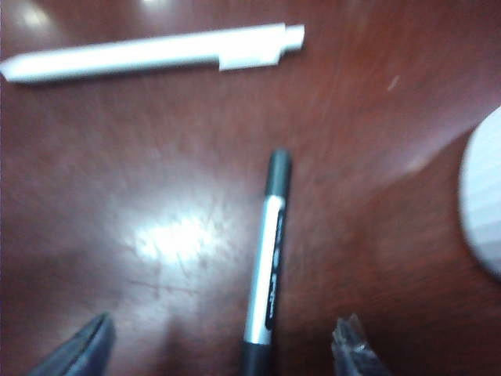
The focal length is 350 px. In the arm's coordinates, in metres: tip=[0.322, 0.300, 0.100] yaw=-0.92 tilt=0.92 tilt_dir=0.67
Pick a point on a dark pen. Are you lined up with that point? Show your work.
Dark pen: pixel (266, 258)
Going straight down, the gripper lands at: (236, 325)
Gap right in the picture ≈ 0.012 m
Gap up in the picture ≈ 0.025 m
Picture right, in the arm's axes = (cos(yaw), sin(yaw)) = (cos(-0.92), sin(-0.92)) = (0.606, -0.796)
Picture up, in the arm's axes = (-sin(yaw), cos(yaw)) = (0.796, 0.606)
Move = gap right · picture right + gap up · picture up = 0.012 · (0.606, -0.796) + 0.025 · (0.796, 0.606) = (0.027, 0.006) m
Target = tip + move = (0.322, 0.300) + (0.027, 0.006) = (0.349, 0.306) m
Distance to move = √(0.027² + 0.006²) = 0.028 m
Lined up (within 0.02 m)? 0.028 ≥ 0.02, so no
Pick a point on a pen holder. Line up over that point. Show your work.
Pen holder: pixel (484, 204)
Going straight down, the gripper lands at: (236, 325)
Gap right in the picture ≈ 0.092 m
Gap up in the picture ≈ 0.043 m
Picture right, in the arm's axes = (cos(yaw), sin(yaw)) = (cos(-0.92), sin(-0.92)) = (0.606, -0.796)
Picture up, in the arm's axes = (-sin(yaw), cos(yaw)) = (0.796, 0.606)
Move = gap right · picture right + gap up · picture up = 0.092 · (0.606, -0.796) + 0.043 · (0.796, 0.606) = (0.090, -0.047) m
Target = tip + move = (0.322, 0.300) + (0.090, -0.047) = (0.412, 0.253) m
Distance to move = √(0.090² + (-0.047)²) = 0.102 m
Lined up before the move (within 0.02 m)? 0.102 ≥ 0.02, so no
